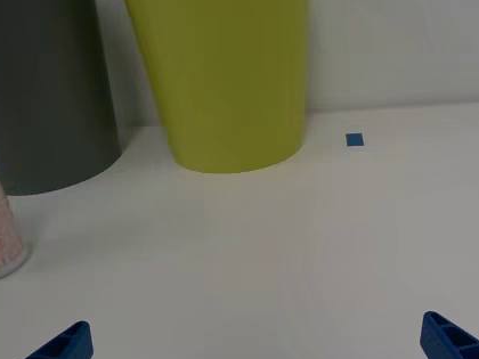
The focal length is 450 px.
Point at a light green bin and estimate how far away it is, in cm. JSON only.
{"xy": [221, 35], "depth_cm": 39.9}
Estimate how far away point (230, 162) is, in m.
0.471
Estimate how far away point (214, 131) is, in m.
0.452
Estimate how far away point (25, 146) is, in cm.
44.8
